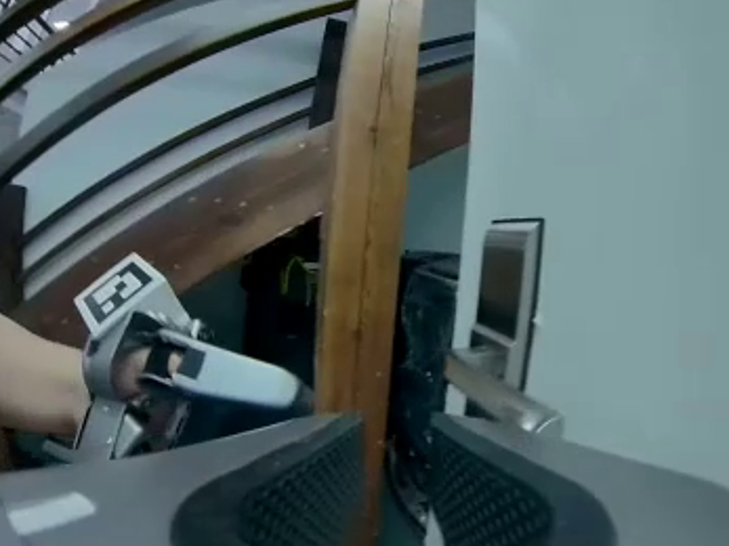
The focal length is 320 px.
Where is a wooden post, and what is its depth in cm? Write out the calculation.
Position in the image: (379, 74)
Edges: (324, 225), (399, 232)
Apparent span = sqrt((399 - 324)^2 + (232 - 225)^2) = 75 px
True span: about 15.8 cm
Distance from the camera = focal length * true span / apparent span = 320 * 15.8 / 75 = 67.4 cm
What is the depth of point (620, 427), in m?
0.163
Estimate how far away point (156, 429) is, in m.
0.167
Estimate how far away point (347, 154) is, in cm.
61.8
